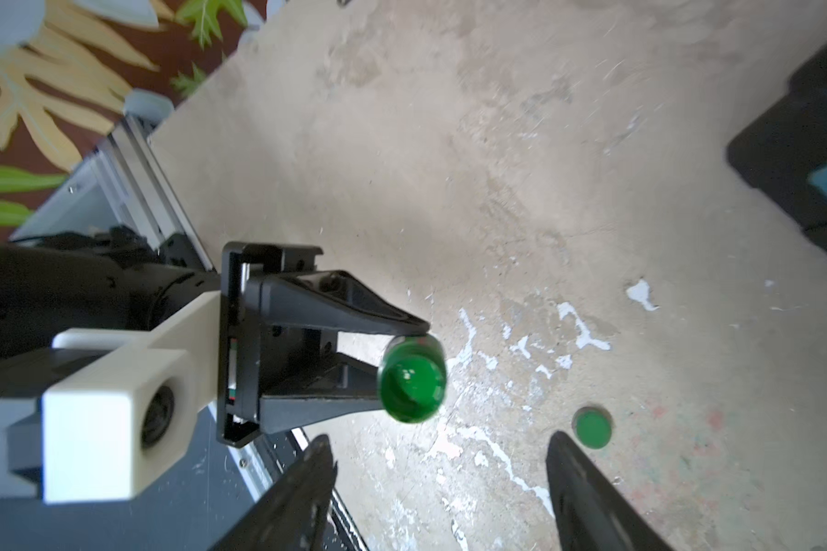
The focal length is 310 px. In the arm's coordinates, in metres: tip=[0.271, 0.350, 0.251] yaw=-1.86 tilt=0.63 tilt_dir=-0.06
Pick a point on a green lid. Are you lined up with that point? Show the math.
Green lid: at (592, 423)
Going straight down, the gripper lands at: (478, 361)
Offset right in the picture ≈ 0.110 m
Offset up in the picture ≈ -0.051 m
Picture right, in the arm's axes = (cos(yaw), sin(yaw)) = (cos(-1.86), sin(-1.86)) = (-0.285, -0.958)
Picture up, in the arm's axes = (-sin(yaw), cos(yaw)) = (0.958, -0.285)
Move = offset right · picture right + offset up · picture up = 0.110 · (-0.285, -0.958) + (-0.051) · (0.958, -0.285) = (-0.080, -0.091) m
Target = tip + move = (0.271, 0.350) + (-0.080, -0.091) = (0.191, 0.259) m
Length of the move = √((-0.080)² + (-0.091)²) = 0.121 m
Lined up (within 0.02 m)? 0.121 ≥ 0.02, so no
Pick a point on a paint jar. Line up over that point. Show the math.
Paint jar: at (411, 375)
Going straight down, the gripper lands at: (478, 361)
Offset right in the picture ≈ -0.019 m
Offset up in the picture ≈ 0.015 m (measured in the arm's xy plane; from this camera angle, the point appears below the landing spot)
Picture right, in the arm's axes = (cos(yaw), sin(yaw)) = (cos(-1.86), sin(-1.86)) = (-0.285, -0.958)
Picture up, in the arm's axes = (-sin(yaw), cos(yaw)) = (0.958, -0.285)
Move = offset right · picture right + offset up · picture up = -0.019 · (-0.285, -0.958) + 0.015 · (0.958, -0.285) = (0.020, 0.014) m
Target = tip + move = (0.271, 0.350) + (0.020, 0.014) = (0.291, 0.364) m
Length of the move = √(0.020² + 0.014²) = 0.024 m
Lined up already (within 0.02 m)? 0.024 ≥ 0.02, so no
